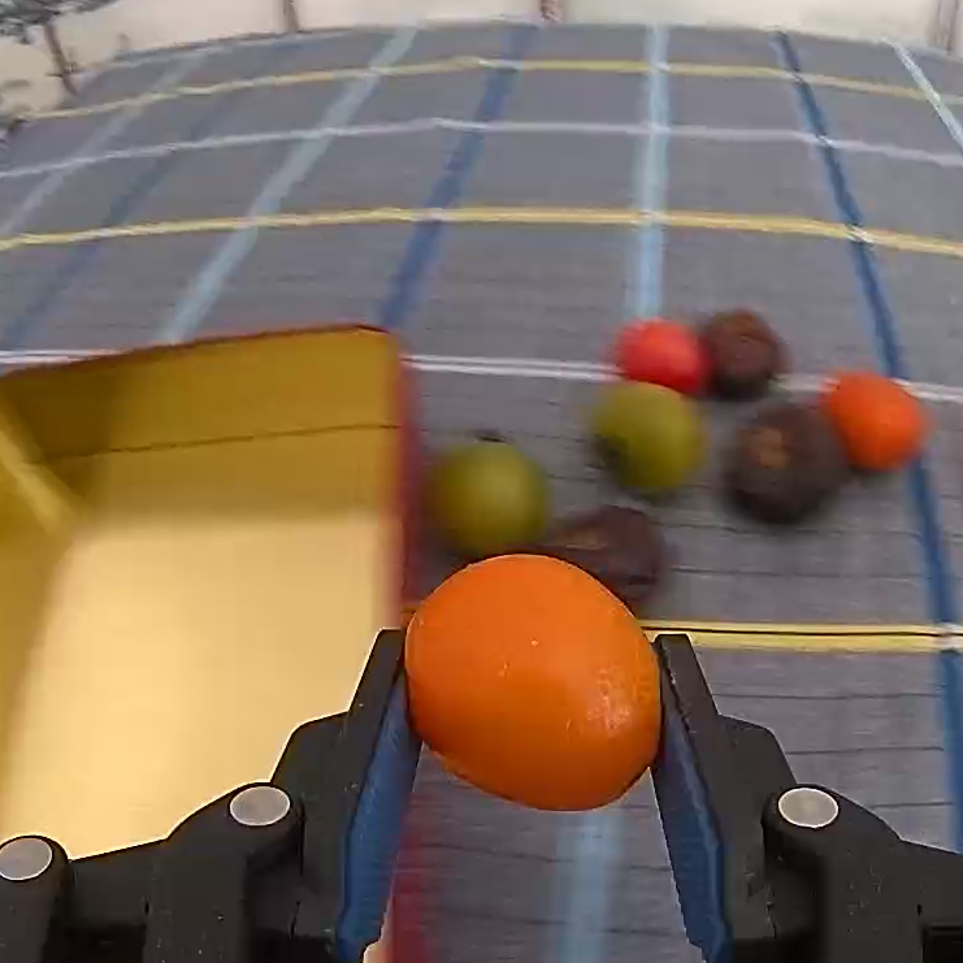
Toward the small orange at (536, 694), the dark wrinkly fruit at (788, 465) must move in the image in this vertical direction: down.
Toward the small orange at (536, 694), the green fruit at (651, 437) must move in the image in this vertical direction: down.
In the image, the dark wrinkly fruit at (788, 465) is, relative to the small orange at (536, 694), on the right.
